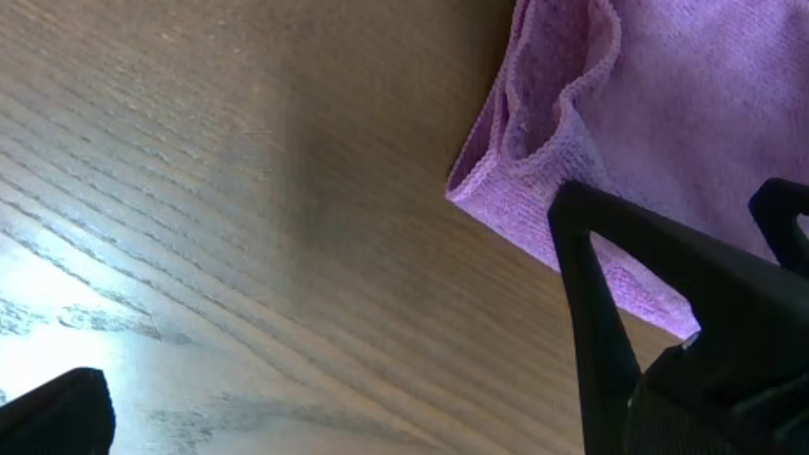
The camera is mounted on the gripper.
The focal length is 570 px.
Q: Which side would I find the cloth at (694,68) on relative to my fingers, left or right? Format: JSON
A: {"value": "right"}
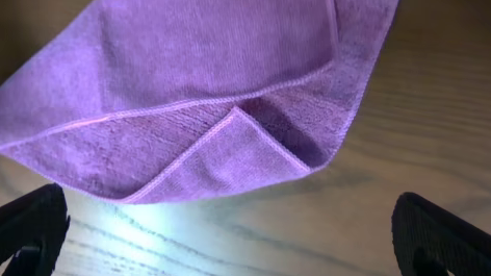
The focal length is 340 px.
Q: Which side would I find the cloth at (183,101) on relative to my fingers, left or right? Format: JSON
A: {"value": "left"}
